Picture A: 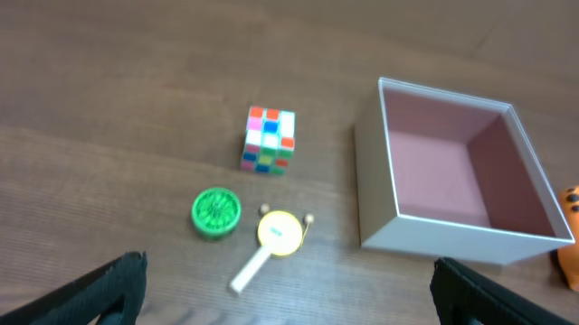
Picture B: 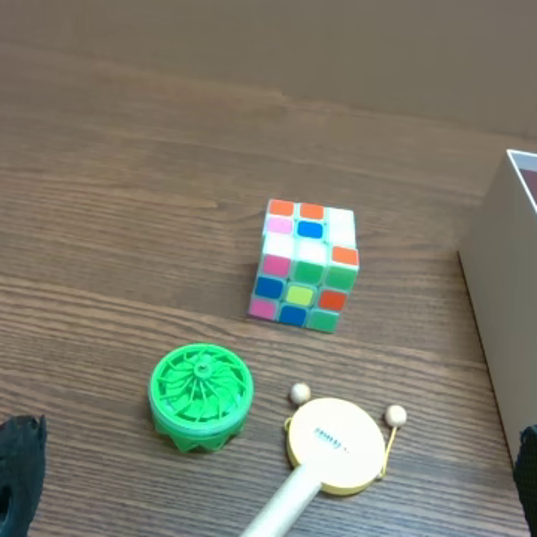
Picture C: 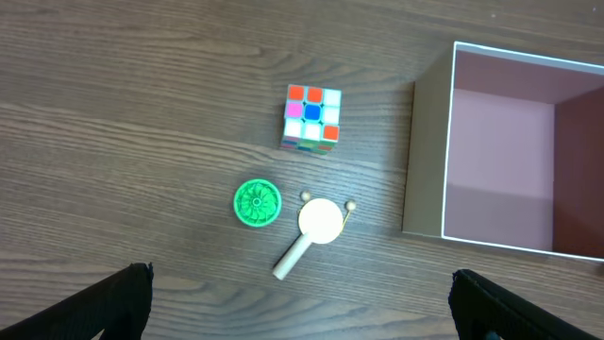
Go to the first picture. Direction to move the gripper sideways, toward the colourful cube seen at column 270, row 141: left.
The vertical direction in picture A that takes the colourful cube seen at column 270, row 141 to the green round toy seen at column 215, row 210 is down.
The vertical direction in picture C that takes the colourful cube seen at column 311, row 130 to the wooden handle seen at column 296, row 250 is down.
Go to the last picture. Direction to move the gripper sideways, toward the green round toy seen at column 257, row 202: left.
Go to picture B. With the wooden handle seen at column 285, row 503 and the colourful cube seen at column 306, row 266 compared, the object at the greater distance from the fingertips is the colourful cube.
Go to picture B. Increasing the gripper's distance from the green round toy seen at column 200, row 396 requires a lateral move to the right.
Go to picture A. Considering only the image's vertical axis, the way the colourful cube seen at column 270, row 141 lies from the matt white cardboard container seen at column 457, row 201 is up.
